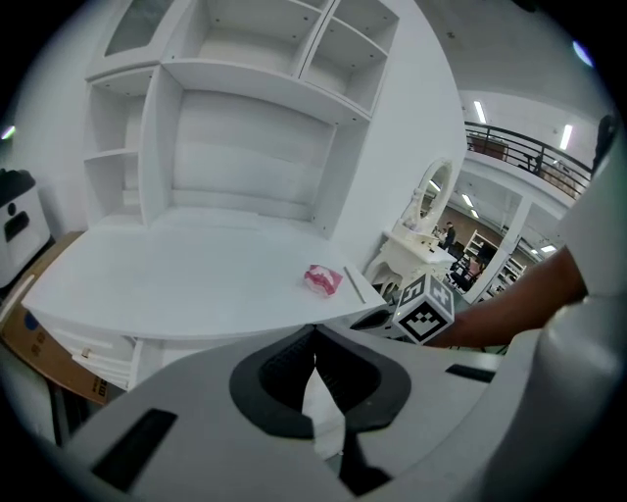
> Given pixel (373, 145) and pixel (382, 328), return the one closer to the camera. Answer in a sentence.
Pixel (382, 328) is in front.
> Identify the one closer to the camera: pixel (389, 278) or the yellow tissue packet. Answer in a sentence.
I'd need a view that shows the yellow tissue packet, and this one doesn't.
> is pixel (299, 175) closer than 500 mm to the camera
No
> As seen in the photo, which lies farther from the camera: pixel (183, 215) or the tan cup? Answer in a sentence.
This photo doesn't show any tan cup.
> Which is at a greater distance from the camera, pixel (409, 196) or the packet? Answer in a sentence.
Pixel (409, 196) lies farther out.
